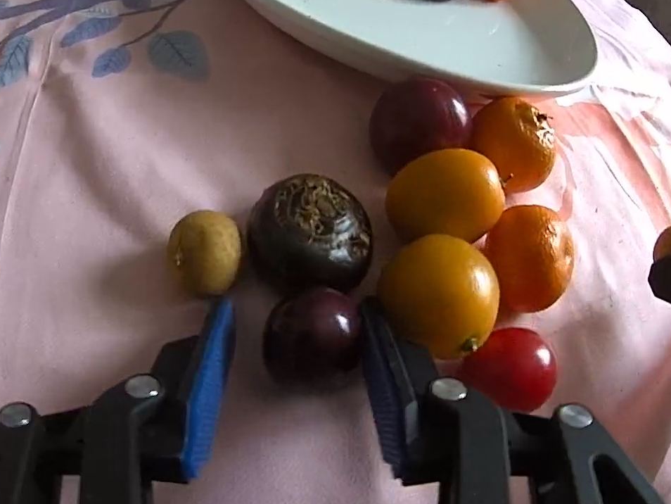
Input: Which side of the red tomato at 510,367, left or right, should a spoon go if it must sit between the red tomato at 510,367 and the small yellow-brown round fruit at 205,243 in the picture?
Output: Left
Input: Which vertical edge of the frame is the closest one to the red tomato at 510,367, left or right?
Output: Right
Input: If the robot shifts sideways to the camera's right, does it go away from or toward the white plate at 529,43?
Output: Toward
